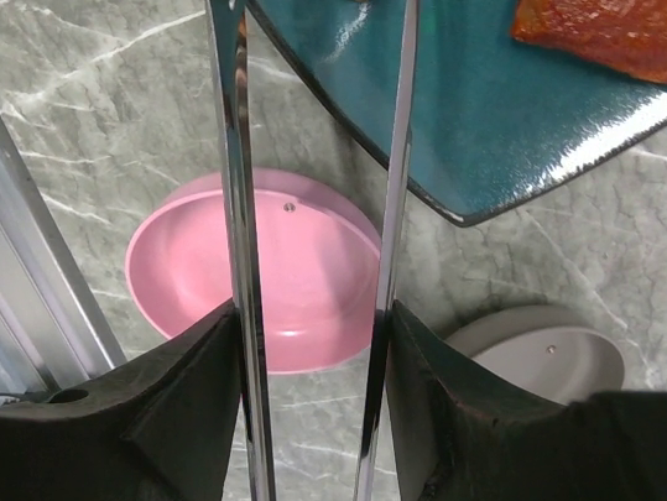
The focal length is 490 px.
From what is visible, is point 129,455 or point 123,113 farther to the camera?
point 123,113

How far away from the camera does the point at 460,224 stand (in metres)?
0.19

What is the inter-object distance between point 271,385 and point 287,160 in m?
0.14

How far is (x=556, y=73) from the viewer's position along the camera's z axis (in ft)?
0.55

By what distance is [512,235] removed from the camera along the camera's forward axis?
22.0cm

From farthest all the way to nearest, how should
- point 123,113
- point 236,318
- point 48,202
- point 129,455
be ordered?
point 48,202
point 123,113
point 236,318
point 129,455

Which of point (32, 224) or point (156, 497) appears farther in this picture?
point (32, 224)

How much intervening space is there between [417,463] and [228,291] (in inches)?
6.47

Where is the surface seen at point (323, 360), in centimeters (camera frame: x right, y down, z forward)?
(-0.5, 5.3, 23.7)

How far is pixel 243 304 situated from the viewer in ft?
0.43

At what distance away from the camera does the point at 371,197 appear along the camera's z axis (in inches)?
8.42

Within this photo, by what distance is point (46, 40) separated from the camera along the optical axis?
0.19 m

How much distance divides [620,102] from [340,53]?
0.330ft

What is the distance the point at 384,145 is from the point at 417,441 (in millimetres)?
120

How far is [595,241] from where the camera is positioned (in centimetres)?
21.9

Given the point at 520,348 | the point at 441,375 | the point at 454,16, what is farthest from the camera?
the point at 520,348

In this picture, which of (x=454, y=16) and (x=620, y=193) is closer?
(x=454, y=16)

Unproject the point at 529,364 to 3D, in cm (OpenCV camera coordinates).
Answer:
(10.1, 5.9, 25.2)

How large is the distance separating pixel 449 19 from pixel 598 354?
0.18 meters

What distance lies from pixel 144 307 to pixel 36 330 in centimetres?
9.7

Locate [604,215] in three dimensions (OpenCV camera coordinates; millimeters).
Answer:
(119, -15, 212)

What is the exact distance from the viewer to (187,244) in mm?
217

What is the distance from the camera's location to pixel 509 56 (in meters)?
0.17
